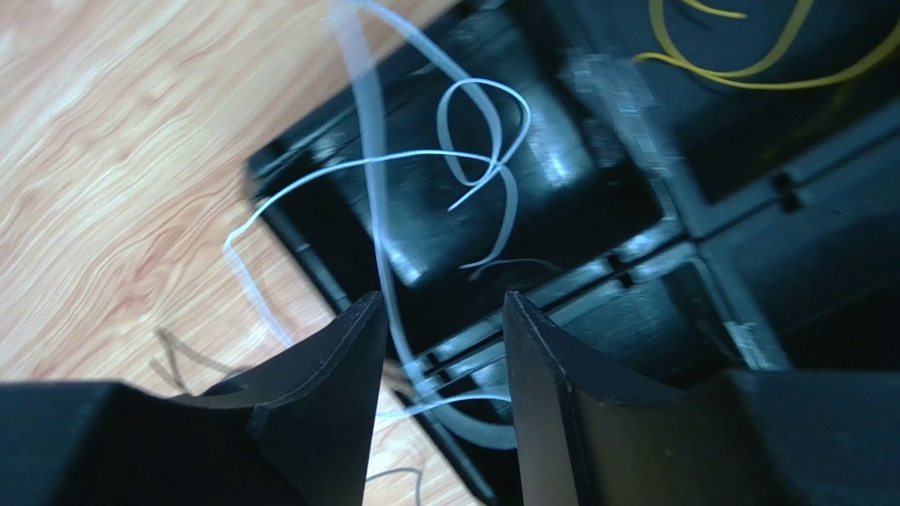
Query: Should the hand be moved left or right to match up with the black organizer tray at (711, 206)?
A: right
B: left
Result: A
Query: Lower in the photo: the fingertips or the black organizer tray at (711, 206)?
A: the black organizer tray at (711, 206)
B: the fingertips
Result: B
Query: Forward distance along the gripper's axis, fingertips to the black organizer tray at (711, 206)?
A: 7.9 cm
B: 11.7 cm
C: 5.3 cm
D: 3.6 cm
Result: D
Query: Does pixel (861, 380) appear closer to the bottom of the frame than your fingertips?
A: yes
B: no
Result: A
